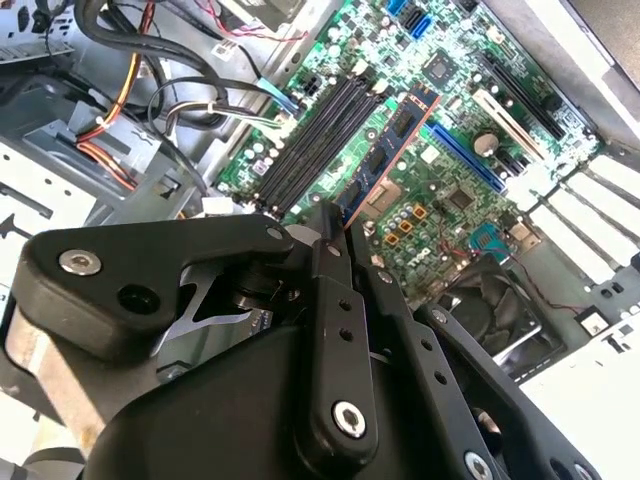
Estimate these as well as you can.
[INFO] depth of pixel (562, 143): 34 centimeters
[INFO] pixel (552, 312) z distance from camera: 29 centimeters
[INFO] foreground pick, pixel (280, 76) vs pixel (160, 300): pixel (160, 300)
